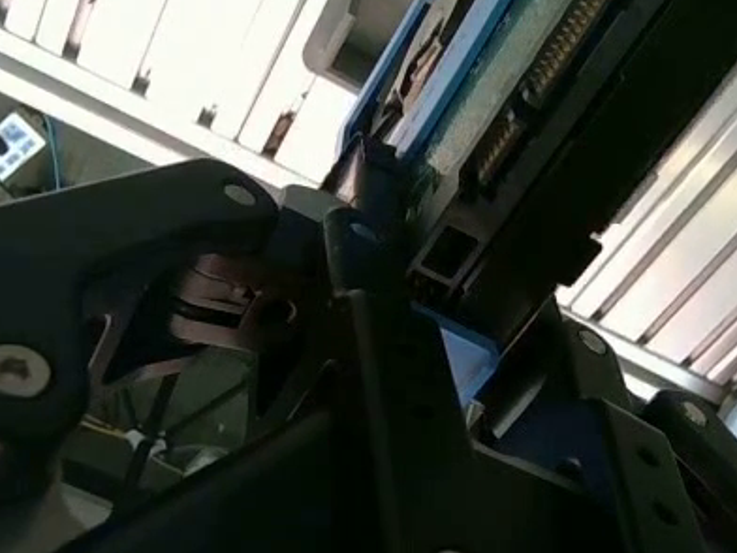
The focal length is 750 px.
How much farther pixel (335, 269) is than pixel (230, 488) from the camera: 3.3 centimeters.
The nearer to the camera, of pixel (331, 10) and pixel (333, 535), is pixel (333, 535).
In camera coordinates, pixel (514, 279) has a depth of 11.8 centimeters.
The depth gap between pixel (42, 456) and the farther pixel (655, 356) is 44.5 centimeters.
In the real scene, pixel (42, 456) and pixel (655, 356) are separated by 50.2 centimeters, point to point.
